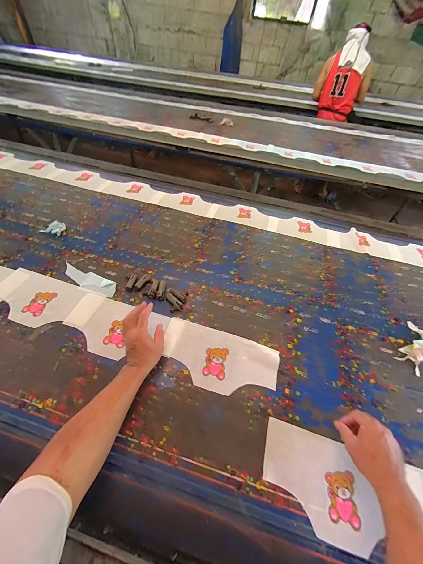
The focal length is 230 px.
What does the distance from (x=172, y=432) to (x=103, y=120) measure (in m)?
2.223

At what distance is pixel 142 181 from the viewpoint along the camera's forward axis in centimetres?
122.5

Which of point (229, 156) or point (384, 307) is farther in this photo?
point (229, 156)

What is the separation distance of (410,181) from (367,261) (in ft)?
3.687

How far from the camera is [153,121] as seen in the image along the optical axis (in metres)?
1.900

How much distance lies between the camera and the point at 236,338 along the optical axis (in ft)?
2.234

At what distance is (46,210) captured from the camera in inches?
39.05

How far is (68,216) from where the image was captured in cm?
96.7

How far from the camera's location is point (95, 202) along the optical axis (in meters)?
1.041

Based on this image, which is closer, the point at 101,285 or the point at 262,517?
the point at 262,517

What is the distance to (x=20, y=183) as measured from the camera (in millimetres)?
1087

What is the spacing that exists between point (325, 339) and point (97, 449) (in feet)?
2.100

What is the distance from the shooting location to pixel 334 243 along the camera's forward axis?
1002mm

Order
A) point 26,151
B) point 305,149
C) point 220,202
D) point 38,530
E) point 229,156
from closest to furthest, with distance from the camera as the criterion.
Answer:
point 38,530 < point 220,202 < point 26,151 < point 229,156 < point 305,149

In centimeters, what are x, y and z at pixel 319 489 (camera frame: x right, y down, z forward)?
(22.5, 43.2, 47.6)

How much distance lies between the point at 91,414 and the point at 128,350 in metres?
0.161

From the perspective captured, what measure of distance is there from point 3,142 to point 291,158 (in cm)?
169.0

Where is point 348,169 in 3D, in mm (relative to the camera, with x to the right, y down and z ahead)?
(949, -781, 1590)

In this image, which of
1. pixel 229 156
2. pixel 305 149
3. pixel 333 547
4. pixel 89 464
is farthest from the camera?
pixel 305 149

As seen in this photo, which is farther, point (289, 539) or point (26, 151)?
point (26, 151)

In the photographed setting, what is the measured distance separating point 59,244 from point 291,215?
1.031 metres

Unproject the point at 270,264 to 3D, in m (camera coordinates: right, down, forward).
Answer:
(0.226, -0.067, 0.882)

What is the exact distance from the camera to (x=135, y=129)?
169.0 cm
